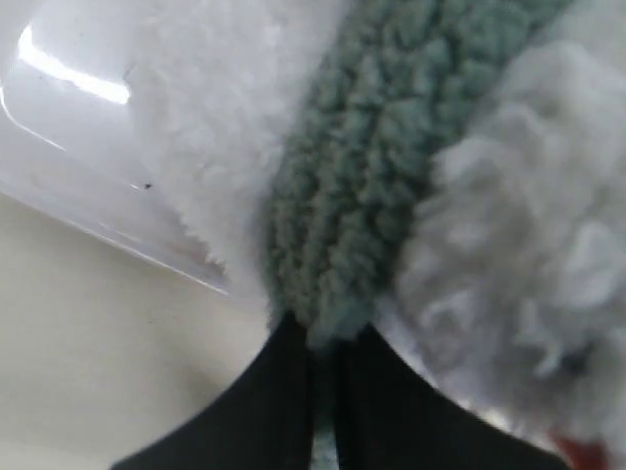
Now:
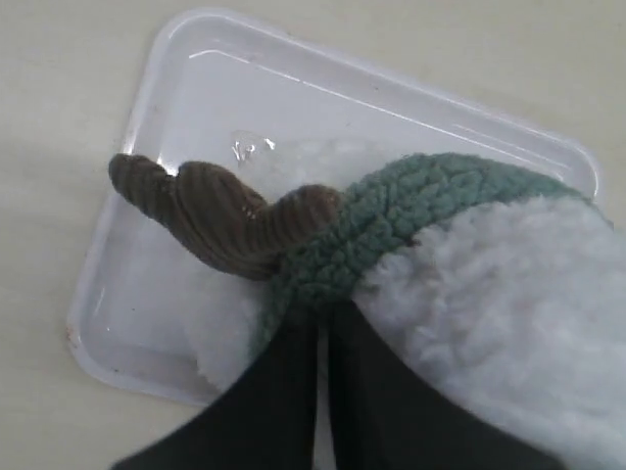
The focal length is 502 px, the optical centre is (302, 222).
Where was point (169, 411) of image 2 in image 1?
[102, 247]
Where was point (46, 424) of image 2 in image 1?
out of view
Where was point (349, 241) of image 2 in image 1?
moved
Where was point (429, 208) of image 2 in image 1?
moved
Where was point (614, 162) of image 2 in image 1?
out of view
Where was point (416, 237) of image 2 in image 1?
moved
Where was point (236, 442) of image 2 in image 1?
on the gripper
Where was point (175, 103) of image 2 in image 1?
out of view
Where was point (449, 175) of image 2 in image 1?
moved
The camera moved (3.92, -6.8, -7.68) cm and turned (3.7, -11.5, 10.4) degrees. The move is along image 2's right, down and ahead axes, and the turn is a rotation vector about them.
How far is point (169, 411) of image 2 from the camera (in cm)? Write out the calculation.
Same point in image 1: (102, 247)
Lens distortion: small
Without the rotation = (102, 247) rotated by (-3.7, 11.5, -10.4) degrees = (220, 303)
Disparity in y = 303 - 411 = -108 px
Pixels from centre = 303 - 222 = 81 px
Depth = (focal length * move down - pixels from centre * move ahead) / disparity = (502 * (-6.8) - 81 * (-7.68)) / (-108) = (-3413.6 - (-622.08)) / (-108) = -2791.52 / (-108) = 25.8 cm
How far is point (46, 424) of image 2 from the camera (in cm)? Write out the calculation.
Same point in image 1: out of view, so can't triangulate
Depth by eye: about 25.1 cm
